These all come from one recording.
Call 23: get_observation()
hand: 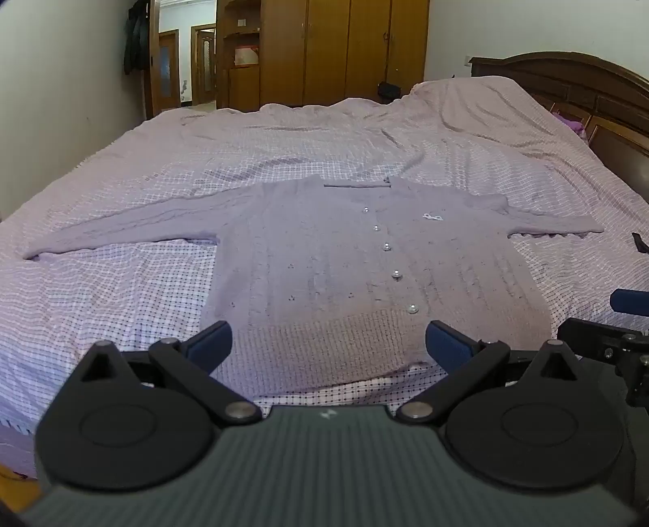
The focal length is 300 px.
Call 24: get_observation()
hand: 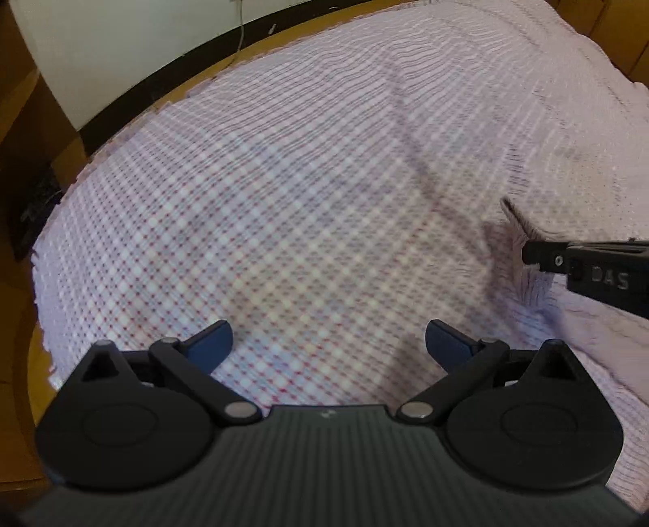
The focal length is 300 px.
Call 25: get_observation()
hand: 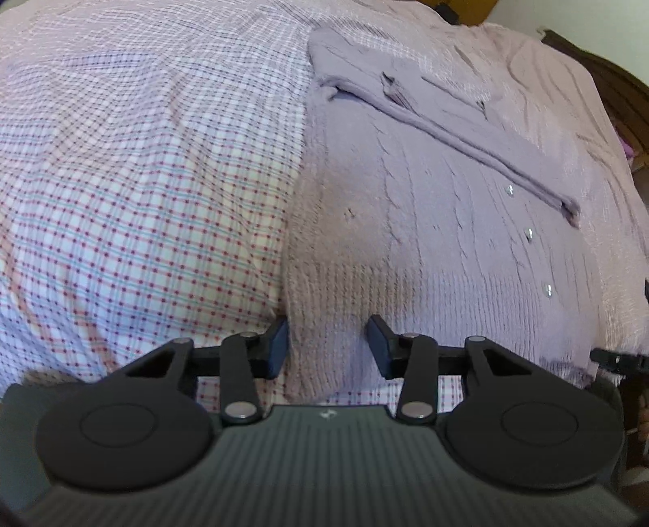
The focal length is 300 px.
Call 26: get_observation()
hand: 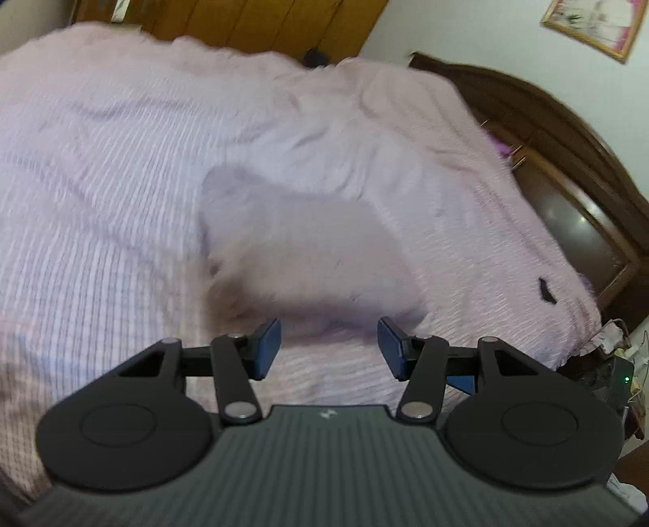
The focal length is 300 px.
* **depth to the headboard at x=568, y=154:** 0.9 meters
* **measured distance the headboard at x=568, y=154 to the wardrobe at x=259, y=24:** 2.5 meters
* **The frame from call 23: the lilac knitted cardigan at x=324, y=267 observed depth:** 0.4 meters
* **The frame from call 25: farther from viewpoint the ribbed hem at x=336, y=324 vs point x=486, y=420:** the ribbed hem at x=336, y=324
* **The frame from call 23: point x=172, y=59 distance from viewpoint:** 4.0 meters
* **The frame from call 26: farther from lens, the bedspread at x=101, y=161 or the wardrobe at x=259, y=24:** the wardrobe
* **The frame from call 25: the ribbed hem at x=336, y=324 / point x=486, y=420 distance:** 0.1 meters
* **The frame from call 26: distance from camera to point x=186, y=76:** 0.7 meters
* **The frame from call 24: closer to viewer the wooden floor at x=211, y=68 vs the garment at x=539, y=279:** the garment
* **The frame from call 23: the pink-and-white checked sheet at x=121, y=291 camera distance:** 0.3 meters
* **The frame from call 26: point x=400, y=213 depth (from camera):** 0.7 meters
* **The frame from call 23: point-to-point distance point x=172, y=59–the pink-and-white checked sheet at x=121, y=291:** 5.9 meters
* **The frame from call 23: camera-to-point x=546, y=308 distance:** 0.3 meters
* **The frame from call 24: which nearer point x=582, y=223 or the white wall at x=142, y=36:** point x=582, y=223
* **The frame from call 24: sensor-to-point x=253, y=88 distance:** 0.2 meters
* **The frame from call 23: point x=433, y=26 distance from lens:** 2.2 meters
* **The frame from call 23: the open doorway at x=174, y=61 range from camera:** 4.0 meters
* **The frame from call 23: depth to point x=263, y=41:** 2.2 meters
